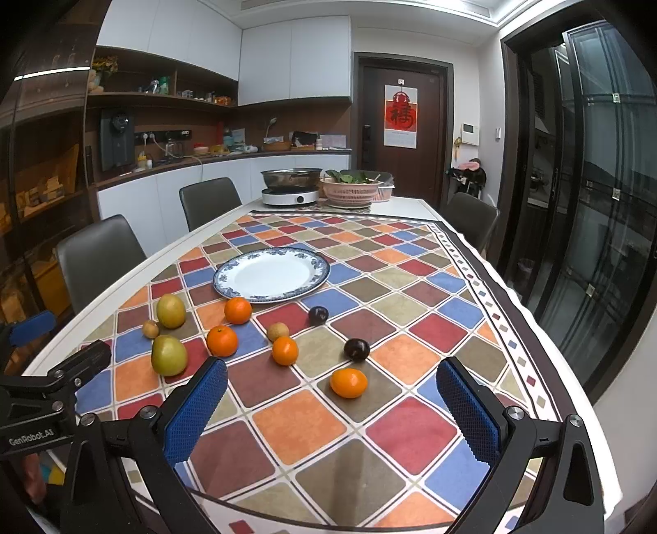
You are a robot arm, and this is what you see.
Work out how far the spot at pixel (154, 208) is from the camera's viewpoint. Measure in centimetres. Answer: I'd estimate 101.9 centimetres.
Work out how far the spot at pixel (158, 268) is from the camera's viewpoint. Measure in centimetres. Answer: I'd estimate 50.1 centimetres.
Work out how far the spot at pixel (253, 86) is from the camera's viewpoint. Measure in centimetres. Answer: I'd estimate 163.7 centimetres.
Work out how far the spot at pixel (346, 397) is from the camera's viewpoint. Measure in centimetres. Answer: I'd estimate 22.8 centimetres.
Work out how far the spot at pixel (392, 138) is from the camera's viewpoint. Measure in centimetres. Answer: I'd estimate 216.2 centimetres.
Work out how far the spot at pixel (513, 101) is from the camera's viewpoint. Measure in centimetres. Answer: I'd estimate 114.9 centimetres.
